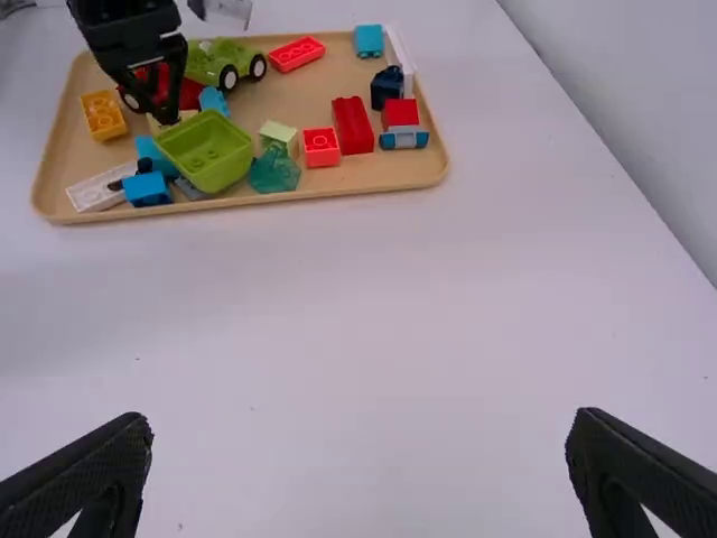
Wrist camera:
Can you measure the surface at (159, 288) to the surface at (128, 155) in cm? Roughly is fine. Format: JSON
=> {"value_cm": 16}
For the surface at (128, 155) and the surface at (559, 36), whose distance to the camera is larger? Format: JSON
=> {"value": "surface at (559, 36)"}
What's the depth to the surface at (452, 445) in cm? Roughly is fine. Format: JSON
=> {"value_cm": 29}
Which of these two is further from the camera: the surface at (621, 498), the surface at (159, 288)? Format: JSON
=> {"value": "surface at (159, 288)"}
